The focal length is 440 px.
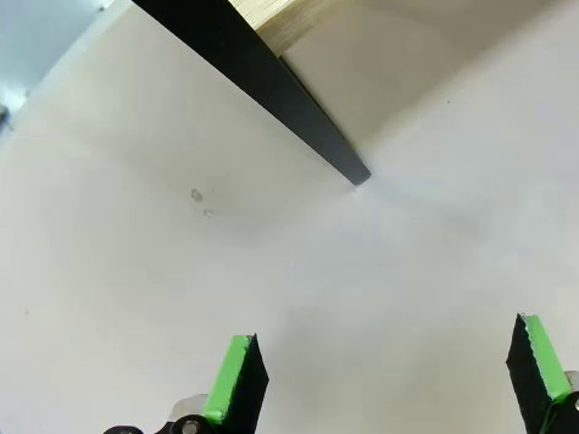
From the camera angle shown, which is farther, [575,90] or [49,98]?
[49,98]

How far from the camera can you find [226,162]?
10.33 inches

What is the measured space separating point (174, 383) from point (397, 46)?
245 millimetres

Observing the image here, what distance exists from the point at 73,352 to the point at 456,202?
0.909ft

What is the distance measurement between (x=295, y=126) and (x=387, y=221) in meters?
0.12

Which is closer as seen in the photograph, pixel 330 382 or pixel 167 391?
pixel 330 382

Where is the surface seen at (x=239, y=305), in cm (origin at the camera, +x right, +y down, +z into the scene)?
(-2.9, 5.1, 25.2)

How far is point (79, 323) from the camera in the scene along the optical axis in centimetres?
28.8

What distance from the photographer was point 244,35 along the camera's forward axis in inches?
3.42

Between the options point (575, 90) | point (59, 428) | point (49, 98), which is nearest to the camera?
point (575, 90)

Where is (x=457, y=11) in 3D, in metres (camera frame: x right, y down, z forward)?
(0.097, -0.122, 0.228)

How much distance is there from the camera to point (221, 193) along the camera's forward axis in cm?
26.2

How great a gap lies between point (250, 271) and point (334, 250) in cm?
5.0

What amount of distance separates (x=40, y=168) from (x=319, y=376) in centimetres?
26.0

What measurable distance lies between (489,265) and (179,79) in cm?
22.2

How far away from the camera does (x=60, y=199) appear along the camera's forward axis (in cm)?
30.2

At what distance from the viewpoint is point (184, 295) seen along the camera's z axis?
0.864 feet

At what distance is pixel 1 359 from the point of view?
31.5 cm

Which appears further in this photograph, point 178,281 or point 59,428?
point 59,428

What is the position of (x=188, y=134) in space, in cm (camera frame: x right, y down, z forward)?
(-6.4, -5.2, 27.2)

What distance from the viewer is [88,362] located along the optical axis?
283mm

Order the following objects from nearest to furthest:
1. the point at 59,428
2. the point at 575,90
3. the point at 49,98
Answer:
1. the point at 575,90
2. the point at 59,428
3. the point at 49,98

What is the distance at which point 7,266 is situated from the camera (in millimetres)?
317
